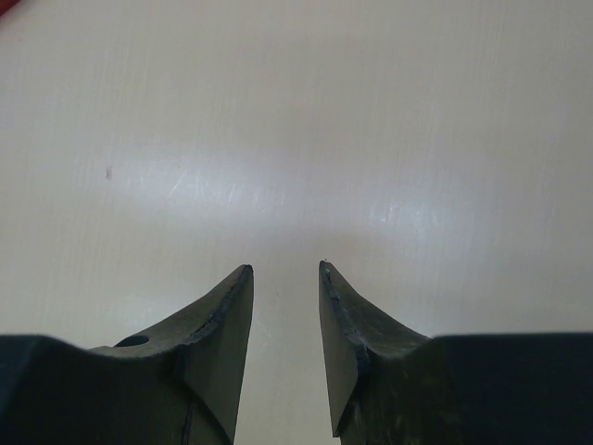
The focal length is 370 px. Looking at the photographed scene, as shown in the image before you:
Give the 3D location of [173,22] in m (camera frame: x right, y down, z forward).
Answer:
(-0.107, -0.173, 0.311)

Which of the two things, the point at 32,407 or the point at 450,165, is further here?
the point at 450,165

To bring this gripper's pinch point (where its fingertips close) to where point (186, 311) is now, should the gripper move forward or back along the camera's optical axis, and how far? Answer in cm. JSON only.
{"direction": "back", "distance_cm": 5.5}

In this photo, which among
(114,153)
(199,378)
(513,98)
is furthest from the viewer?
(114,153)

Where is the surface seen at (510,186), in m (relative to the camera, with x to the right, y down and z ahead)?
(0.154, -0.028, 0.263)

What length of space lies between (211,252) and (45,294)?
0.16 m

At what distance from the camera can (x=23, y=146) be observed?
331 millimetres

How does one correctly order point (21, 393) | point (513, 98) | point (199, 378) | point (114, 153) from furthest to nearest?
1. point (114, 153)
2. point (513, 98)
3. point (199, 378)
4. point (21, 393)

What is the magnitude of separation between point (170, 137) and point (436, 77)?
21.7cm

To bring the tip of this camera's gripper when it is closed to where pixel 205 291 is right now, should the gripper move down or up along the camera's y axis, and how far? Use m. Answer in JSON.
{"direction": "down", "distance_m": 0.035}

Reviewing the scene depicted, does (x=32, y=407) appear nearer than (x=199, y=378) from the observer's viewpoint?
Yes

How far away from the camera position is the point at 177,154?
30.6 centimetres

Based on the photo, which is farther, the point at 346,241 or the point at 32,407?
the point at 346,241

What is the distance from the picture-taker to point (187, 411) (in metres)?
0.07

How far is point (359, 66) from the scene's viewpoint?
0.28 m

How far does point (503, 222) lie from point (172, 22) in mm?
312

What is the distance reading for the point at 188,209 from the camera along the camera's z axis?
302 millimetres

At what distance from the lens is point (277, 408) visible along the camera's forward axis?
0.29 metres

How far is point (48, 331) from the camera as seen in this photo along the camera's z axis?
1.051ft

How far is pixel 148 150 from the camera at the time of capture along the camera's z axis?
0.31m

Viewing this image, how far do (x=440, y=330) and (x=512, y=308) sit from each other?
0.05m

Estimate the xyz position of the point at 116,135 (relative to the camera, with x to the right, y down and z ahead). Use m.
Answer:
(-0.158, -0.078, 0.316)

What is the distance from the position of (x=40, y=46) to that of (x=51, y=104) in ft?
0.18

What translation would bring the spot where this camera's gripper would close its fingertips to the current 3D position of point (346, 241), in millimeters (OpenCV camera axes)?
(42, -7, 132)

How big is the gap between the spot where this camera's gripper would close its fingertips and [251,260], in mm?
147

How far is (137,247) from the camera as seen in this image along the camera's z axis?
308 millimetres

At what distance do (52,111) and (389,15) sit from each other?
0.994 ft
